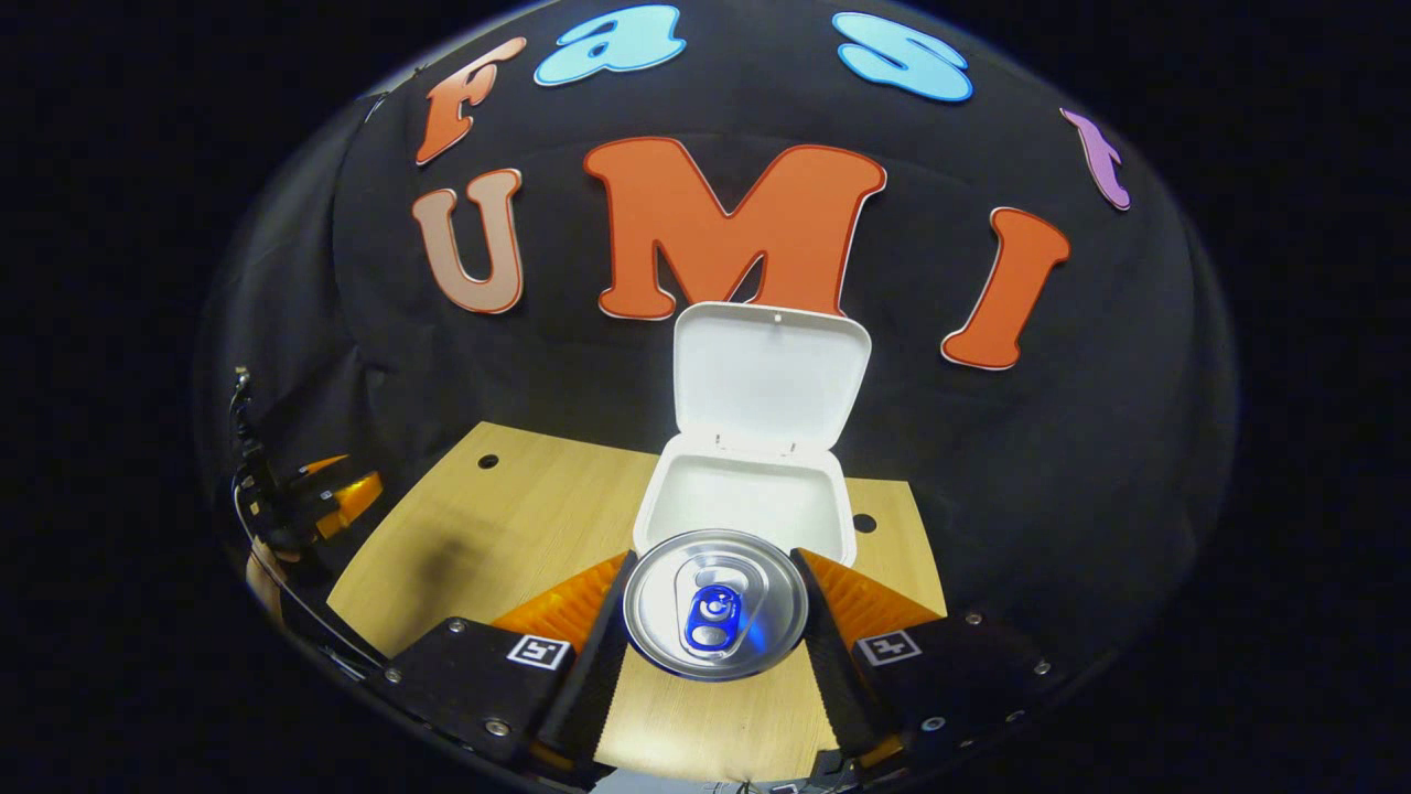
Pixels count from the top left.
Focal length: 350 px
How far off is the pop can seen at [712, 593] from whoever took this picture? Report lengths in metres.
0.097 metres
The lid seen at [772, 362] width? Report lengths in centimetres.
18.6 centimetres
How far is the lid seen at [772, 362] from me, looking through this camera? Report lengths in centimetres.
33.2 centimetres
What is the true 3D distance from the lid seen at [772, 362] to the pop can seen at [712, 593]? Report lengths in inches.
10.6 inches
